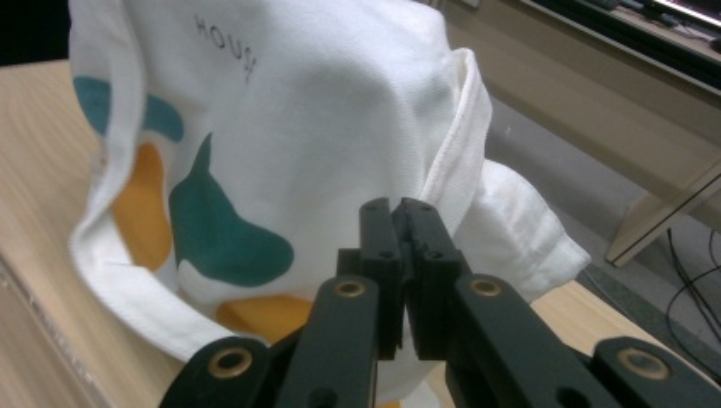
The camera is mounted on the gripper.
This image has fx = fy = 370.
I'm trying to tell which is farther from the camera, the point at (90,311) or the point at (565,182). the point at (565,182)
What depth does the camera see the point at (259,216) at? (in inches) ~6.7 inches
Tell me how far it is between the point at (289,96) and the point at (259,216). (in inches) ~2.3 inches
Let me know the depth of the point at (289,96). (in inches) ~5.7 inches
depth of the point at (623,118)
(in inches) ~47.6 inches
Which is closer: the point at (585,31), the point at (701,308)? the point at (585,31)
